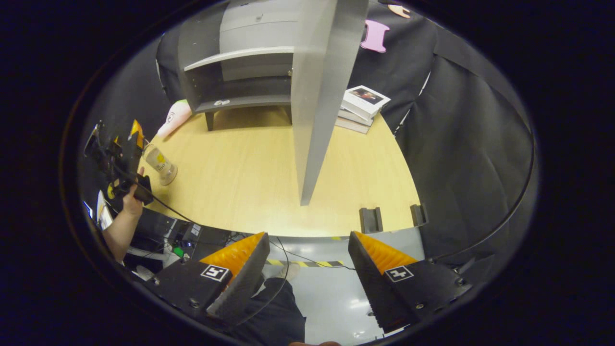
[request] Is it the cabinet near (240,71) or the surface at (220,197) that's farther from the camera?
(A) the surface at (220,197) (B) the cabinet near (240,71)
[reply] (B) the cabinet near (240,71)
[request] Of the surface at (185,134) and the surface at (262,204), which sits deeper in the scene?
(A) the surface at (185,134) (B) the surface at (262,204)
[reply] (A) the surface at (185,134)
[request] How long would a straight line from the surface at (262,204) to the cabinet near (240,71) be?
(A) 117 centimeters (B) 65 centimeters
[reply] (B) 65 centimeters
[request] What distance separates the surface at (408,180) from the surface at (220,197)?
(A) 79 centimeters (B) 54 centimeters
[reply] (B) 54 centimeters
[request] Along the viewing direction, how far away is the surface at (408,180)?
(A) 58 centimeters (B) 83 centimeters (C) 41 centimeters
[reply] (C) 41 centimeters
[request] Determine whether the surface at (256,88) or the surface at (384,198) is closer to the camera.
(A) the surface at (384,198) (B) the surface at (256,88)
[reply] (A) the surface at (384,198)
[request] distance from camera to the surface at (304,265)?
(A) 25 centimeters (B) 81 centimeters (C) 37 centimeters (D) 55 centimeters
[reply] (B) 81 centimeters
